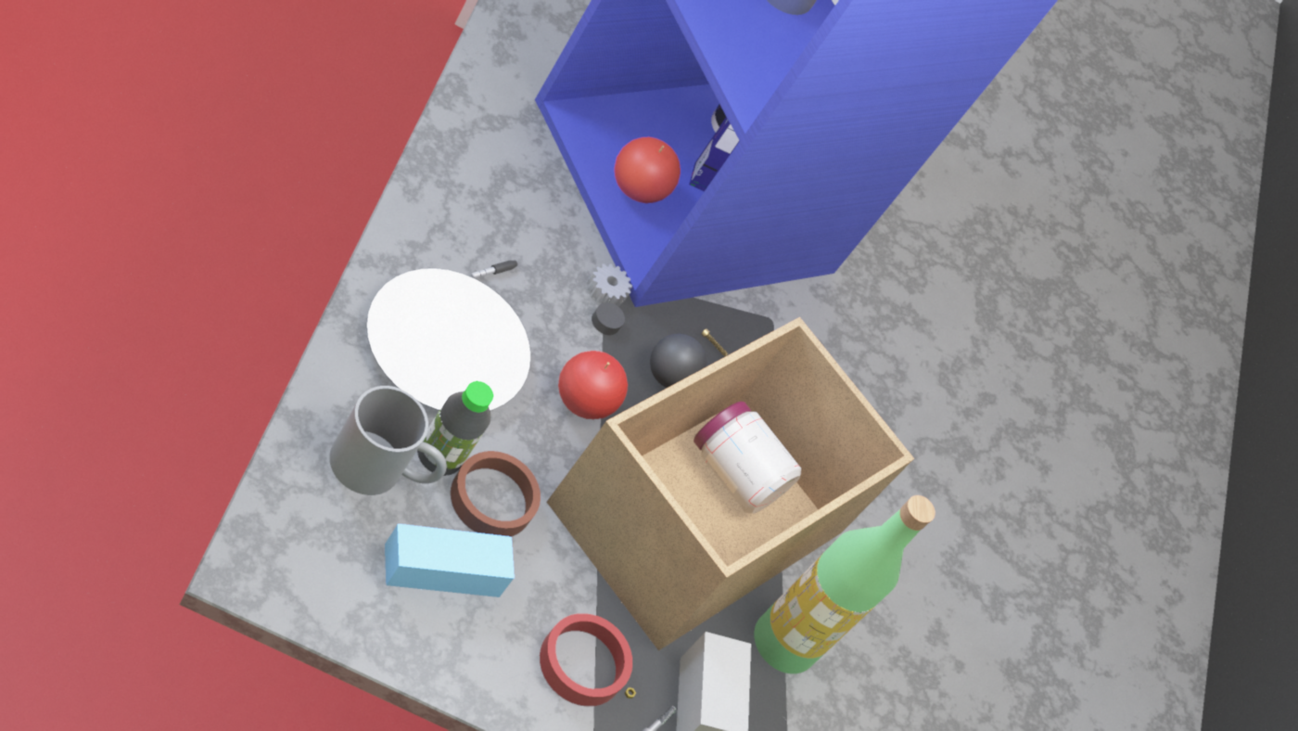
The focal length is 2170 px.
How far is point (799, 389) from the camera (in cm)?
240.9
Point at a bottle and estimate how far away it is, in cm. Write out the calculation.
Position in the image: (838, 590)
Edge pixels: (821, 555), (873, 607)
Size in the image = sqrt((873 - 821)^2 + (607 - 555)^2) = 74 px
True size: about 7.4 cm
Distance from the camera = focal length * true size / size in the image = 2170 * 7.4 / 74 = 217.0 cm
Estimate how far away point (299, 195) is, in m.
3.528
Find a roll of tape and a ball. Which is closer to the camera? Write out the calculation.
Roll of tape: pixel (568, 685), depth: about 218.1 cm
Ball: pixel (676, 359), depth: about 242.6 cm
Depths: 218.1 < 242.6
Answer: roll of tape
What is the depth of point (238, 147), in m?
3.532
